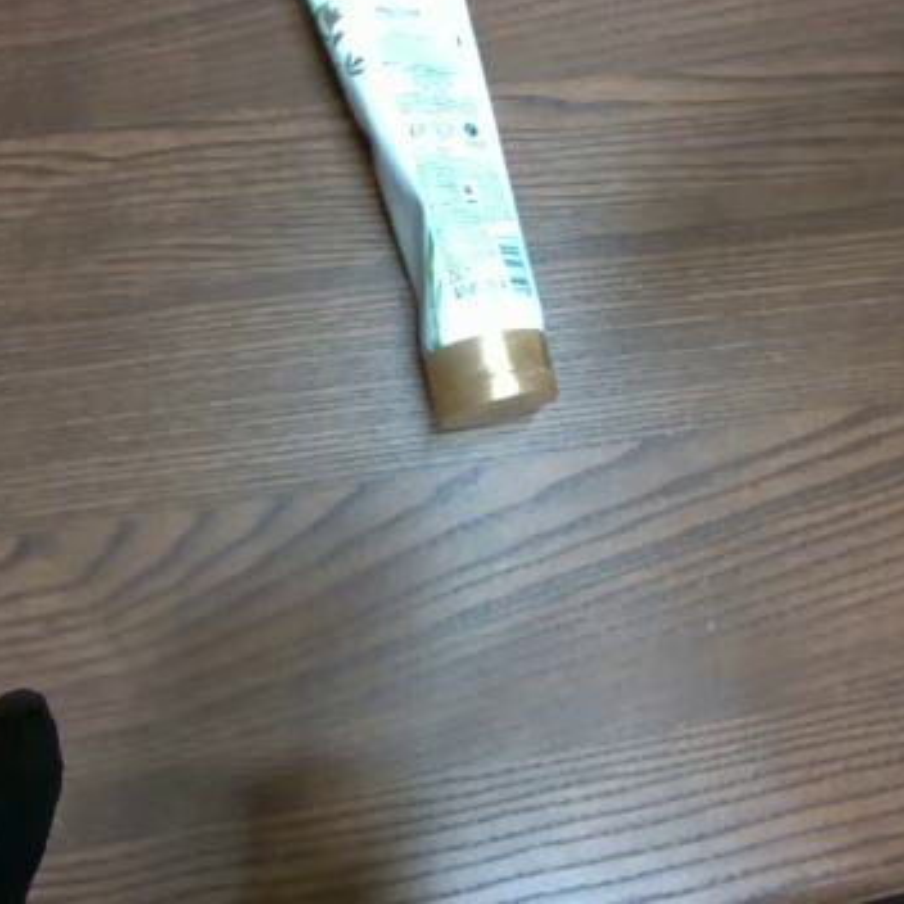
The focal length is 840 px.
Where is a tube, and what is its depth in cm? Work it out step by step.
Position in the image: (394, 21)
Edge pixels: (389, 206), (504, 170)
Span in pixels = √((504 − 389)² + (206 − 170)²) = 121 px
True span ≈ 4.7 cm
Depth = focal length × true span / span in pixels = 840 × 4.7 / 121 = 32.6 cm
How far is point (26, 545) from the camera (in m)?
0.327
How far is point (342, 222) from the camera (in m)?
0.352
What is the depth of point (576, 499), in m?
0.352
